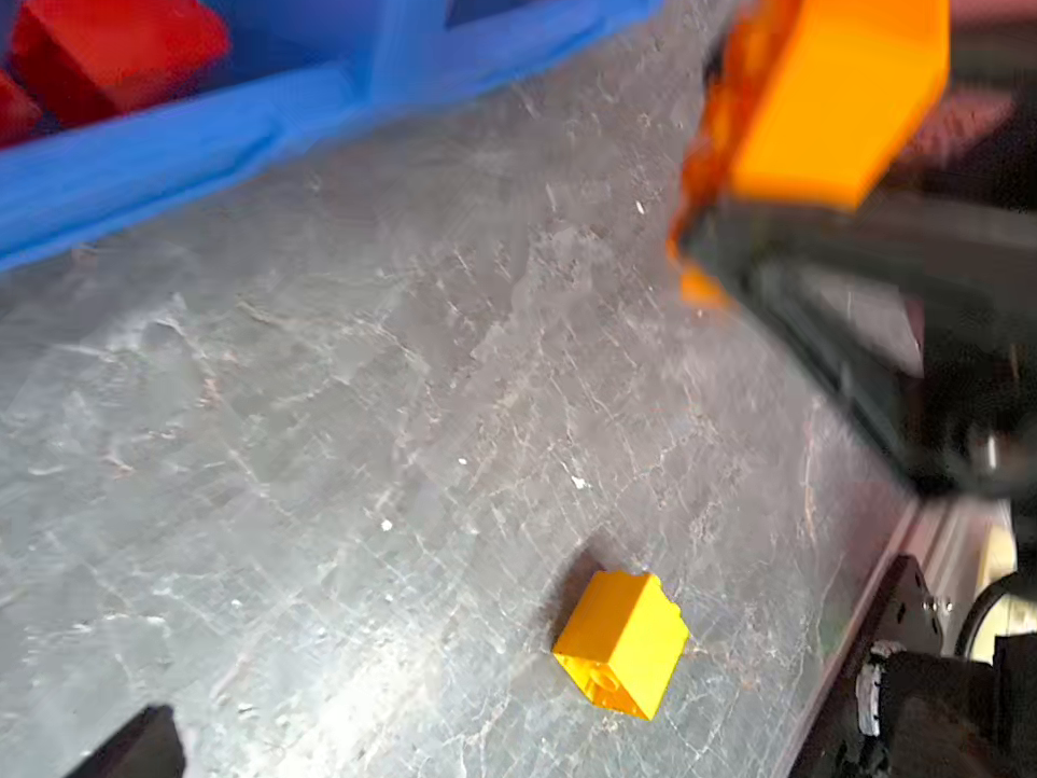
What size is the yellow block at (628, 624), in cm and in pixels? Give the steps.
Physical size ≈ 5.5 cm
Edges: (594, 703), (650, 576)
Size in the image = √((650 - 594)² + (703 - 576)²) = 139 px
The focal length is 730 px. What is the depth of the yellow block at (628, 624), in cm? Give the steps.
Depth = focal length · physical size / size in the image = 730 · 5.5 / 139 = 28.9 cm
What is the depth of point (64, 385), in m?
0.197
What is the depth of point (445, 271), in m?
0.288
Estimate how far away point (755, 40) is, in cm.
10.4
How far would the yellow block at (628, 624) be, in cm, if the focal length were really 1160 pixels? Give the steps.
Depth = focal length · physical size / size in the image = 1160 · 5.5 / 139 = 45.9 cm
